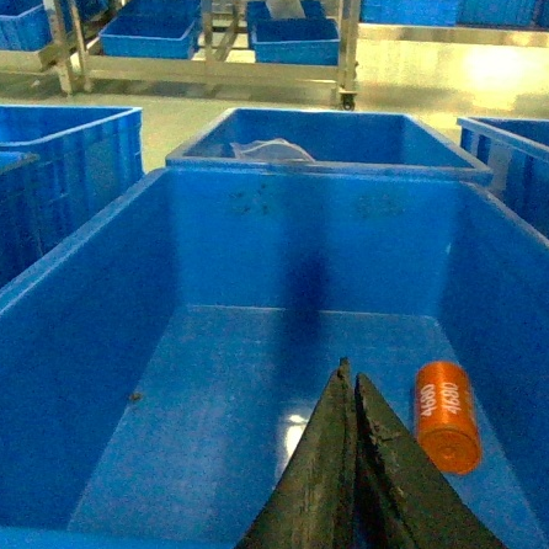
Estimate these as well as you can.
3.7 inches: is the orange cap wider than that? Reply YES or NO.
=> NO
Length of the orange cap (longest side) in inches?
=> Estimated 3 inches.
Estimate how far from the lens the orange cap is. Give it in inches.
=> About 14 inches from the camera.
